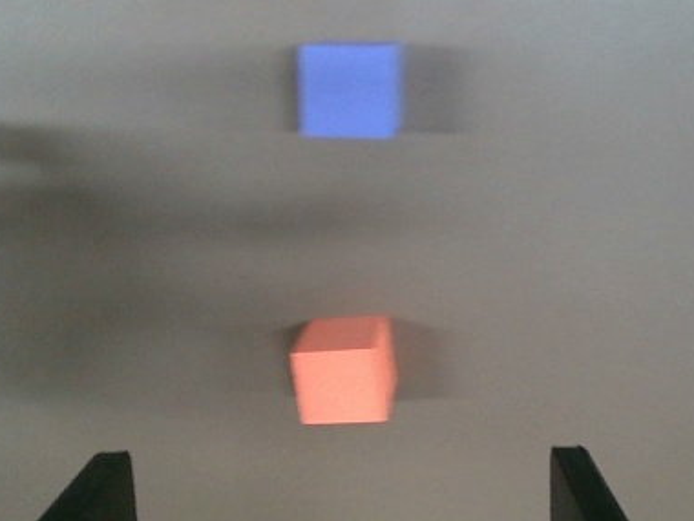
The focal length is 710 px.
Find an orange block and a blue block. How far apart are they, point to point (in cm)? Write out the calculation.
Orange block: pixel (342, 355), depth ~ 51.3 cm
Blue block: pixel (346, 81), depth ~ 44.9 cm
Gap in the image plane ~ 18.8 cm
Depth gap = 51.3 - 44.9 = 6.4 cm
Total distance = sqrt(gap in the image plane**2 + depth gap**2) = sqrt(18.8**2 + 6.4**2) = 19.9 cm
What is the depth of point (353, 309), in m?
0.57
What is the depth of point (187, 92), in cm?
53.1
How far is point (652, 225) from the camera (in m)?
0.52
